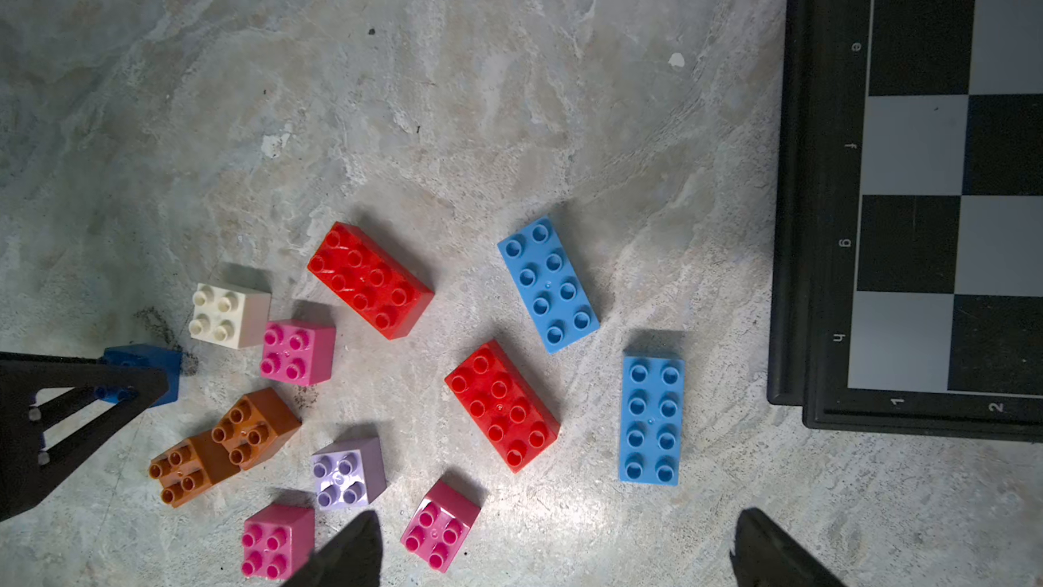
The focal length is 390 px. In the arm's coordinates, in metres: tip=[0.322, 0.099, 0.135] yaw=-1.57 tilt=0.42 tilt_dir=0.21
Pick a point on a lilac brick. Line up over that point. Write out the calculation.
Lilac brick: at (349, 470)
Going straight down, the gripper lands at: (574, 391)
Error right in the image ≈ -0.129 m
Error up in the image ≈ -0.043 m
Image right, in the arm's axes = (cos(yaw), sin(yaw)) = (cos(-1.57), sin(-1.57)) = (0.001, -1.000)
Image up, in the arm's axes = (-sin(yaw), cos(yaw)) = (1.000, 0.001)
Move = error right × image right + error up × image up = -0.129 × (0.001, -1.000) + (-0.043) × (1.000, 0.001) = (-0.043, 0.129) m
Target = tip + move = (0.322, 0.099) + (-0.043, 0.129) = (0.279, 0.228) m
Length of the move = √((-0.043)² + 0.129²) = 0.136 m
Lined up before the move (within 0.02 m)? 0.136 ≥ 0.02, so no
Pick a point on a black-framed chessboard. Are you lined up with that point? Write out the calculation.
Black-framed chessboard: at (933, 298)
Going straight down, the gripper lands at: (574, 391)
Error right in the image ≈ 0.154 m
Error up in the image ≈ 0.053 m
Image right, in the arm's axes = (cos(yaw), sin(yaw)) = (cos(-1.57), sin(-1.57)) = (0.001, -1.000)
Image up, in the arm's axes = (-sin(yaw), cos(yaw)) = (1.000, 0.001)
Move = error right × image right + error up × image up = 0.154 × (0.001, -1.000) + 0.053 × (1.000, 0.001) = (0.053, -0.154) m
Target = tip + move = (0.322, 0.099) + (0.053, -0.154) = (0.375, -0.055) m
Length of the move = √(0.053² + (-0.154)²) = 0.163 m
Lined up (within 0.02 m)? 0.163 ≥ 0.02, so no
